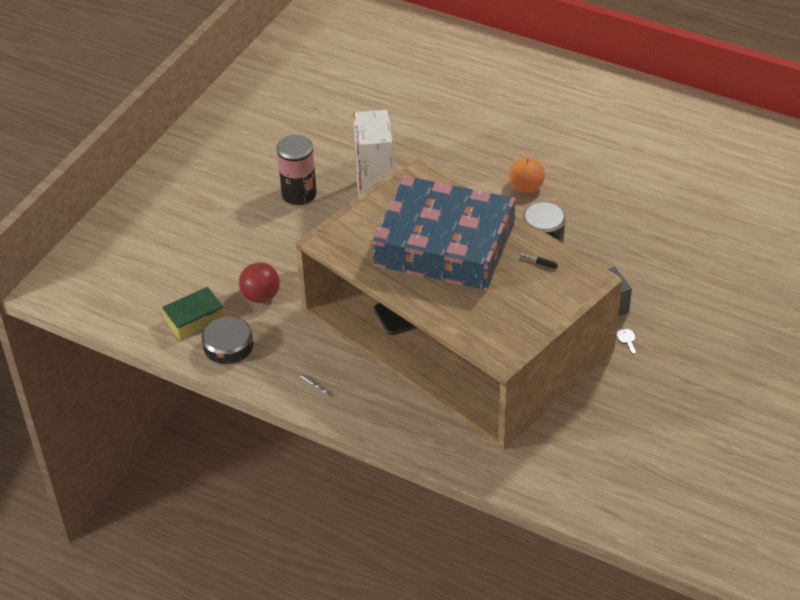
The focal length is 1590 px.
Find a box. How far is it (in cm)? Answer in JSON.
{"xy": [444, 232], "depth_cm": 256.8}
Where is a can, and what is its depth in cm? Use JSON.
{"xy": [296, 169], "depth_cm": 288.1}
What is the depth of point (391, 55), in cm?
325.5
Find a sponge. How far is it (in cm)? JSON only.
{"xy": [193, 312], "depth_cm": 272.1}
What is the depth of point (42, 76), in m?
4.389
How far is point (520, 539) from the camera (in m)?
3.289
